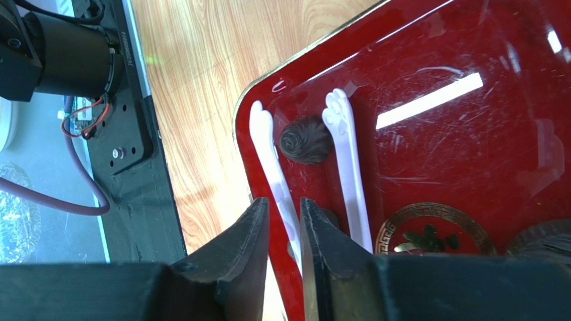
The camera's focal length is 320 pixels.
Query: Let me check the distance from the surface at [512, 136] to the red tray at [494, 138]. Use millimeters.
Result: Around 6 millimeters, point to point.
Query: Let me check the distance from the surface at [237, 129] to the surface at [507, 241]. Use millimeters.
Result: Around 150 millimeters, point to point.
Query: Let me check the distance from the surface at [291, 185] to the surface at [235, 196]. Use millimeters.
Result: Around 52 millimeters, point to point.
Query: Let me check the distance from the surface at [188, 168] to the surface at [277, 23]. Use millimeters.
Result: Around 130 millimeters, point to point.
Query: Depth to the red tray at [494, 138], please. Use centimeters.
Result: Around 14.0 centimeters.
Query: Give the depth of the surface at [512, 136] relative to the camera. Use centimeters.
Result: I'd say 13.7 centimeters.
